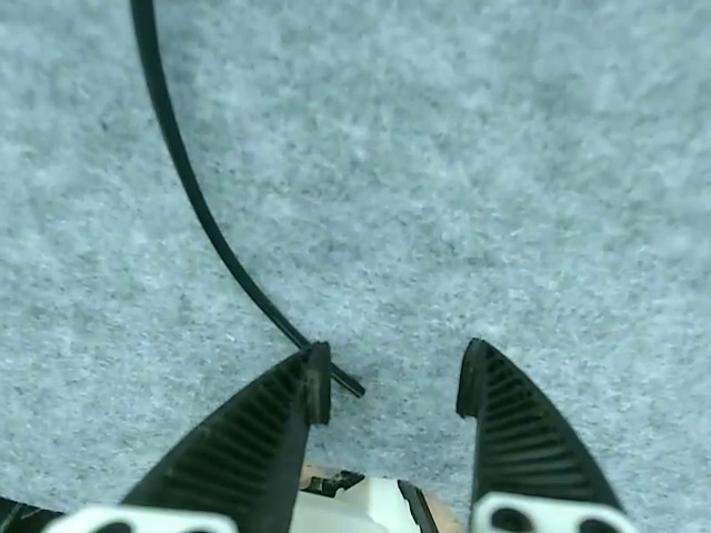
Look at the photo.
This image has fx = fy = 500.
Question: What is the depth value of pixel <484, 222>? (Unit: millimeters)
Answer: about 126 mm

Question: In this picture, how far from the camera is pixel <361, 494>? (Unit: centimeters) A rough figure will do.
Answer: about 17 cm

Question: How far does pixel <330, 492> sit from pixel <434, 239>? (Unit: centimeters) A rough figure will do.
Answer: about 10 cm

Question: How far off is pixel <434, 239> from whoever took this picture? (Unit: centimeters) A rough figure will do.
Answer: about 13 cm

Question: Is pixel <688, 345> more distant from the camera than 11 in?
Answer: no

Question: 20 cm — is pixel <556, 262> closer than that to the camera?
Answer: yes

